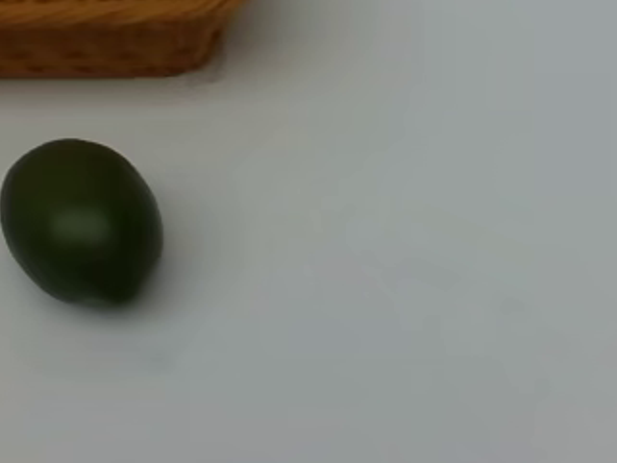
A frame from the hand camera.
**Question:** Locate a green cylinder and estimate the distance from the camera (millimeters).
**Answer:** This image doesn't seem to have a green cylinder in it.

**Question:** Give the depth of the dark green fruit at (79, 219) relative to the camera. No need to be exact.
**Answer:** In this image, the depth of the dark green fruit at (79, 219) is roughly 428 mm.

